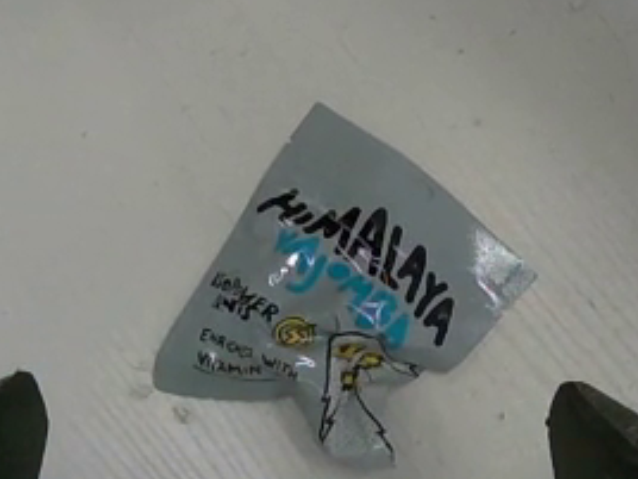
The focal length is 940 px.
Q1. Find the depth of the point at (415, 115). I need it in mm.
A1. 301

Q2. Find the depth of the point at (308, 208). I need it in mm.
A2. 293

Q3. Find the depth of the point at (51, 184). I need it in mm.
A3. 308

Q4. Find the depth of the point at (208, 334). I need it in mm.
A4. 286

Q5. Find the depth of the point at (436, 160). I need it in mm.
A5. 298

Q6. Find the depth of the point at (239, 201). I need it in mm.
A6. 302

